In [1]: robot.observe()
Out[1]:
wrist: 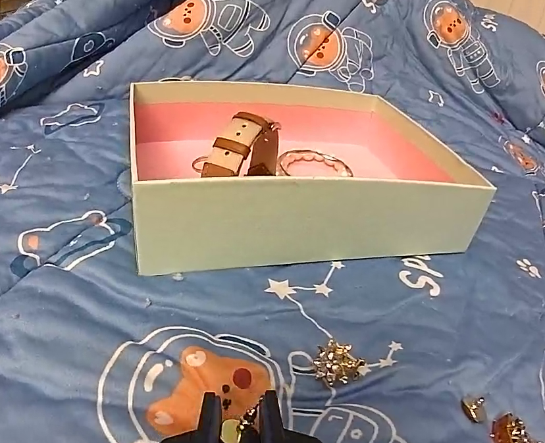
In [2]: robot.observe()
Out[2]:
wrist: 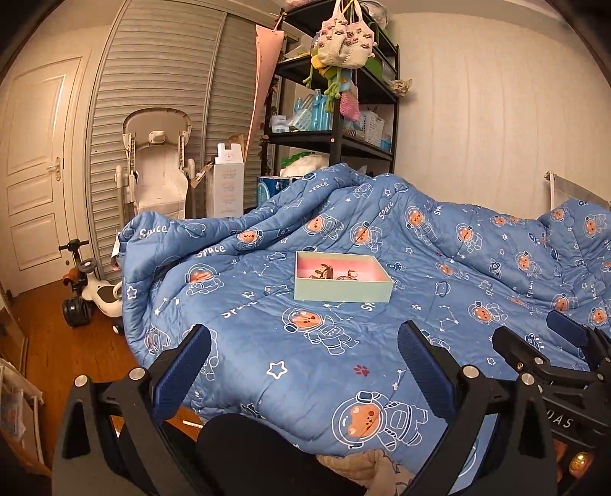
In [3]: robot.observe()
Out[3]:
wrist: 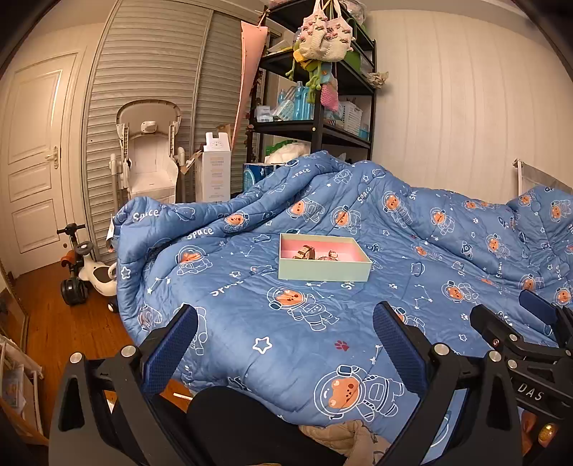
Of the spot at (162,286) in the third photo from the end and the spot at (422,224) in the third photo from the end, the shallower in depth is the spot at (162,286) in the third photo from the end.
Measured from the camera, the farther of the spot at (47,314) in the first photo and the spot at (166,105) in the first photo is the spot at (166,105) in the first photo.
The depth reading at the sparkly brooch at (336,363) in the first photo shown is 5.9 in.
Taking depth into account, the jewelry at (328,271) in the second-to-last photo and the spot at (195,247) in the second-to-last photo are 12.4 in apart.
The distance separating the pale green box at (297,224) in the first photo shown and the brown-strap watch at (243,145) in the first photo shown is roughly 1.7 in.
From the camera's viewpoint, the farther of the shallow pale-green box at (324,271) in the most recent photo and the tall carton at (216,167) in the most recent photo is the tall carton.
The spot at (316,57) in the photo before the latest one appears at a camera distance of 30.2 in.
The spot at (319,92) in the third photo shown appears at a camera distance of 32.8 in.
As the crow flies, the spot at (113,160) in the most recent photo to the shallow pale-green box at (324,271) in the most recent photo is 54.6 in.
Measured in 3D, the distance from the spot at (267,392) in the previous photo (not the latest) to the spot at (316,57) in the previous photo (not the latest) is 46.8 in.
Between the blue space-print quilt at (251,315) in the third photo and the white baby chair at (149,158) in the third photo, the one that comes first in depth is the blue space-print quilt.
